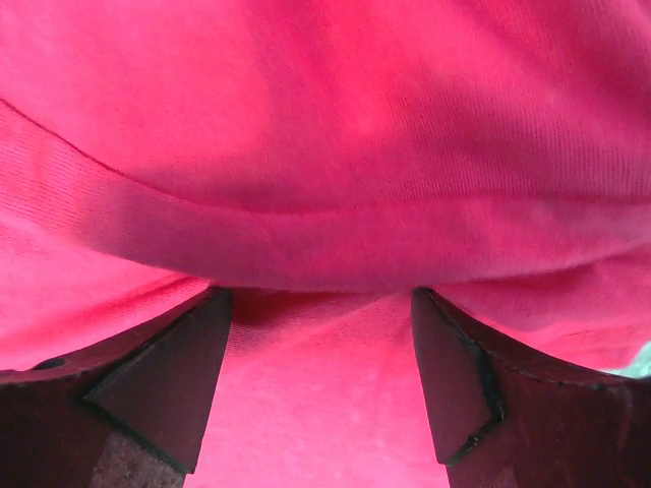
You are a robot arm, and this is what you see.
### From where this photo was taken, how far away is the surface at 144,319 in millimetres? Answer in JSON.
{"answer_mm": 138}

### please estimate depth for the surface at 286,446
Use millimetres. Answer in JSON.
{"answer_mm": 185}

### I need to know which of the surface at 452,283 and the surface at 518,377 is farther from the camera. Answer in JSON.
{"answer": "surface at 452,283"}

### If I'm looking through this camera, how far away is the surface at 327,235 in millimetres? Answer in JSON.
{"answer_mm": 123}

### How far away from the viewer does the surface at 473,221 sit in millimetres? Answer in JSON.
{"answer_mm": 120}

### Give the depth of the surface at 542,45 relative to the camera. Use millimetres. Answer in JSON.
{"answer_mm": 98}

